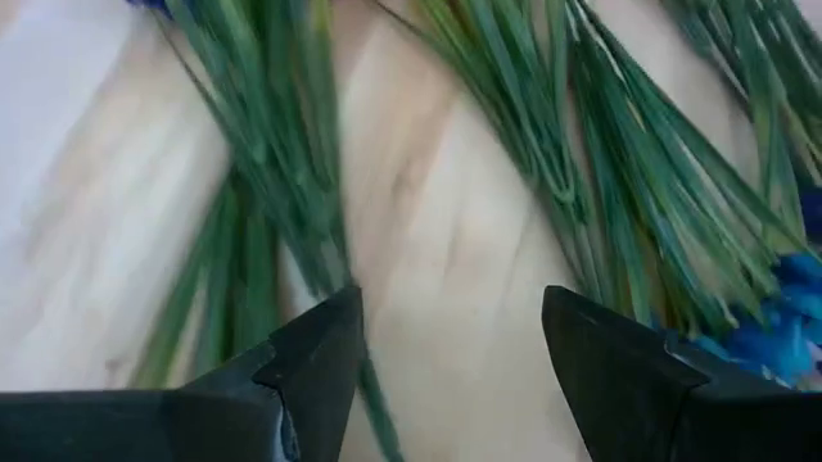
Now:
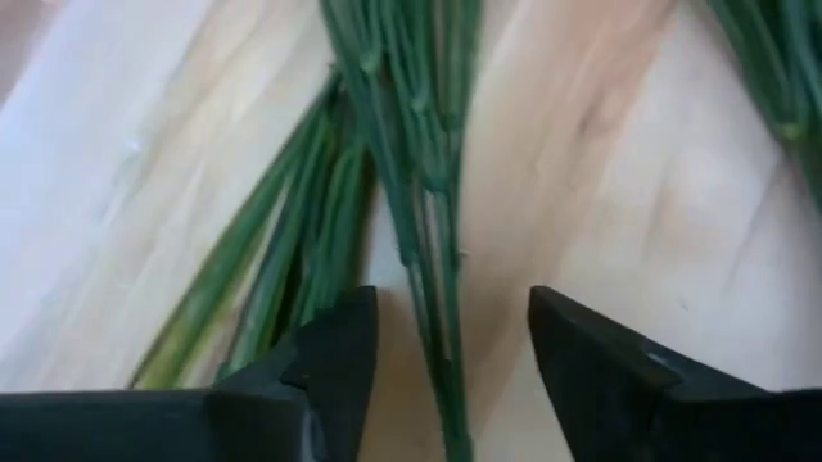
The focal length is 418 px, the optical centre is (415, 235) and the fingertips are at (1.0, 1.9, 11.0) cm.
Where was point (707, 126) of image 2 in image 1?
[481, 179]
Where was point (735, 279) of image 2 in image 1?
[509, 289]
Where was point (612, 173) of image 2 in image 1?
[418, 219]
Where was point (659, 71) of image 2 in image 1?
[447, 143]
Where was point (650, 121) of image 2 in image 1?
[444, 178]
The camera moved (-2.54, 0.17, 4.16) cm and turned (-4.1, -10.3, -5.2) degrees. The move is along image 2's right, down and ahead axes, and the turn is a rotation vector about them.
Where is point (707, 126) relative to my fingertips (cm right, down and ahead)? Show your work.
In image 1: (481, 179)
Lens distortion: small
Without the rotation = (481, 179) rotated by (4.1, 10.3, 5.2) degrees = (569, 155)
Parallax in x = 569 − 707 = -138 px
Pixels from centre = 569 − 415 = 154 px
Depth = (focal length × move right − pixels from centre × move ahead) ÷ parallax = (418 × (-2.54) − 154 × 4.16) ÷ (-138) = (-1061.72 − 640.64) ÷ (-138) = -1702.36 ÷ (-138) = 12.3 cm
Right of the camera = (x − centre x) × depth ÷ focal length = (707 − 415) × 12.3 ÷ 418 = 8.6 cm
Down from the camera = (y − centre y) × depth ÷ focal length = (126 − 235) × 12.3 ÷ 418 = -3.2 cm
Offset = (right, down, depth) − fingertips = (8.6, -3.2, 12.3) − (1.0, 1.9, 11.0) = (7.6, -5.1, 1.3) cm
Is that point where the fingertips would close? no
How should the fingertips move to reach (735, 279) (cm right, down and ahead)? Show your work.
In image 1: (509, 289)
Lens distortion: small
Without the rotation = (509, 289) rotated by (4.1, 10.3, 5.2) degrees = (587, 273)
Parallax in x = 587 − 735 = -148 px
Pixels from centre = 587 − 415 = 172 px
Depth = (focal length × move right − pixels from centre × move ahead) ÷ parallax = (418 × (-2.54) − 172 × 4.16) ÷ (-148) = (-1061.72 − 715.52) ÷ (-148) = -1777.24 ÷ (-148) = 12.0 cm
Right of the camera = (x − centre x) × depth ÷ focal length = (735 − 415) × 12.0 ÷ 418 = 9.2 cm
Down from the camera = (y − centre y) × depth ÷ focal length = (279 − 235) × 12.0 ÷ 418 = 1.3 cm
Offset = (right, down, depth) − fingertips = (9.2, 1.3, 12.0) − (1.0, 1.9, 11.0) = (8.2, -0.6, 1.0) cm
Is that point where the fingertips would close? no
